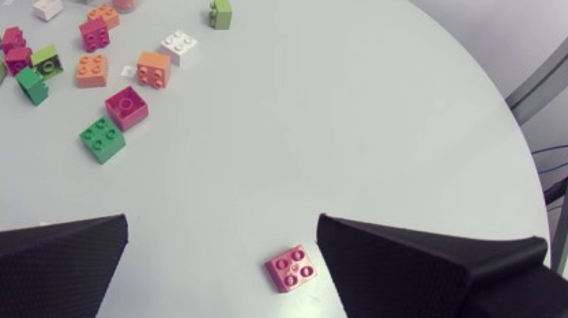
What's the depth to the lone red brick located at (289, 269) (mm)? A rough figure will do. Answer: approximately 248 millimeters
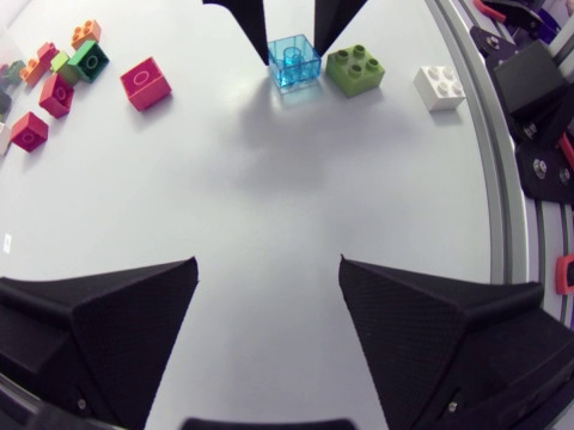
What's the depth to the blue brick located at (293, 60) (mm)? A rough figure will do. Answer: approximately 167 millimeters
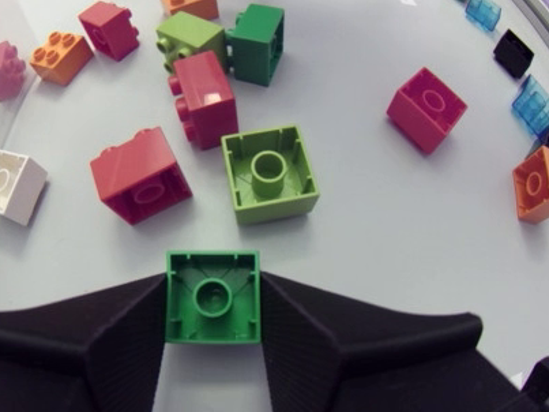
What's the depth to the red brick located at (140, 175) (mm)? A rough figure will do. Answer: approximately 101 millimeters
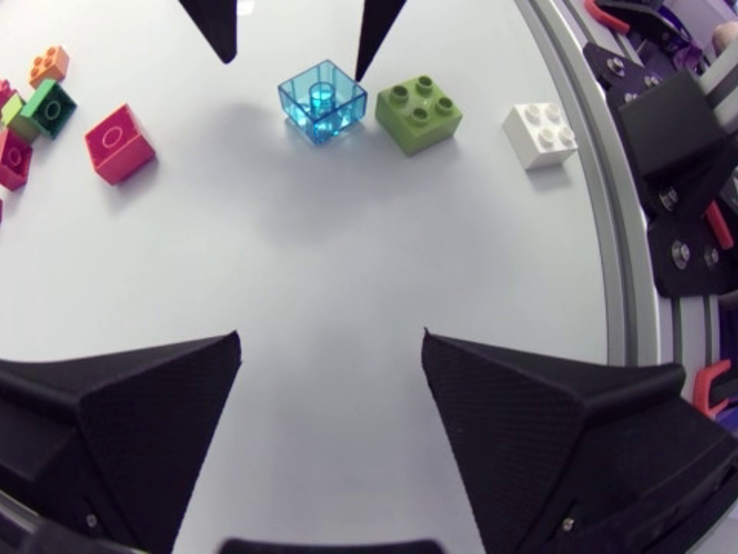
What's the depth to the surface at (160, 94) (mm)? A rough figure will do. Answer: approximately 165 millimeters
